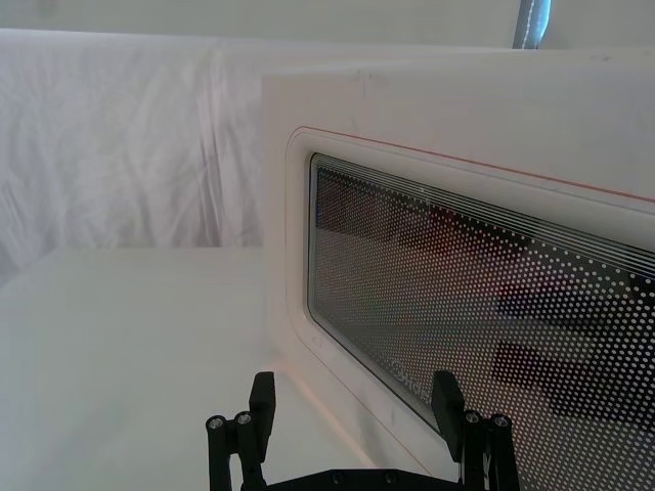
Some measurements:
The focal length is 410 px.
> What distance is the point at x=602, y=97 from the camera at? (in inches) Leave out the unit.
4.7
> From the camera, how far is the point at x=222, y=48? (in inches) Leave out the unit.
23.8
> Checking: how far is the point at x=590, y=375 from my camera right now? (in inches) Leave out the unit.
5.8
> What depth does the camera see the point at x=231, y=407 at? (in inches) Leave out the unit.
13.1
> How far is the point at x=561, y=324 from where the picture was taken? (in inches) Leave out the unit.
6.0
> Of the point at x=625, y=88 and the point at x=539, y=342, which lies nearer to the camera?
point at x=625, y=88
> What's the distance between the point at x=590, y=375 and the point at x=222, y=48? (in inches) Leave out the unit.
24.7
